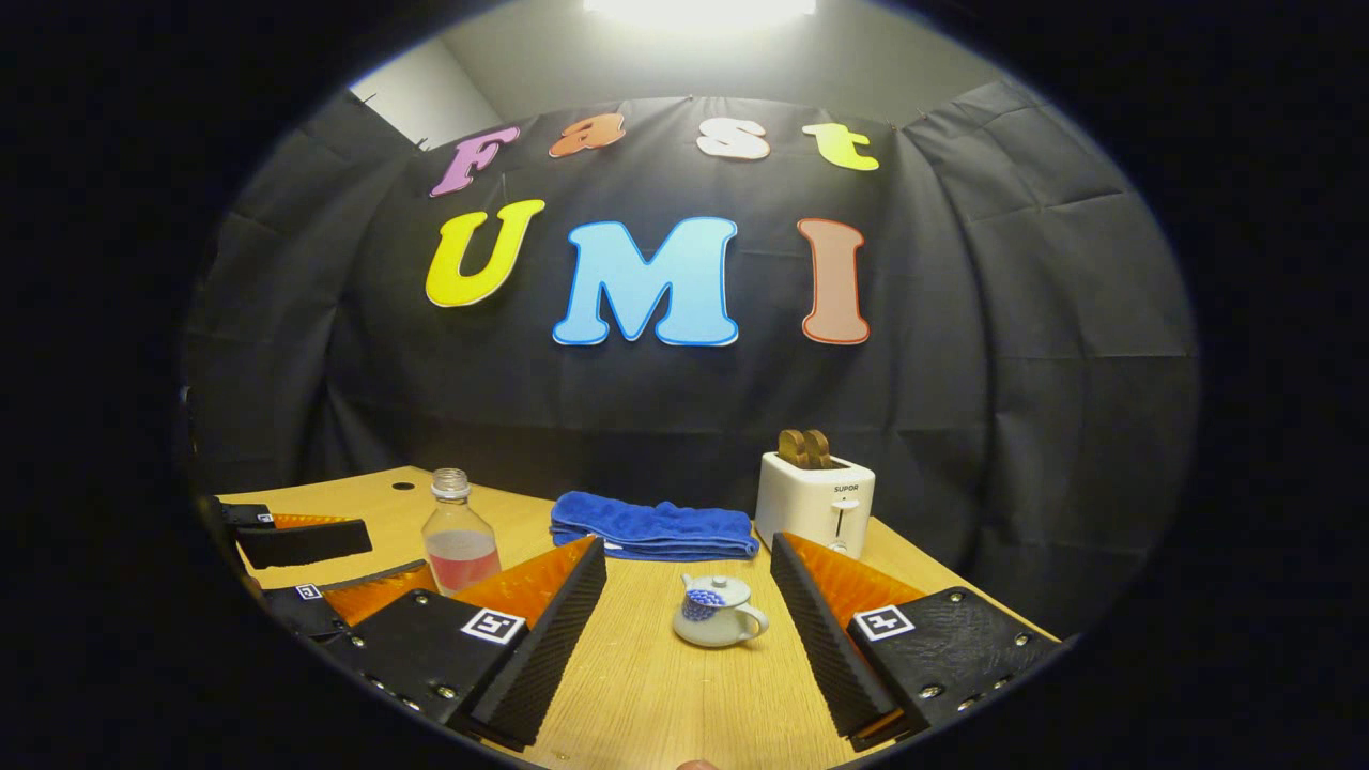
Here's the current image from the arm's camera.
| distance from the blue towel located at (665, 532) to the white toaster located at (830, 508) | 24 cm |
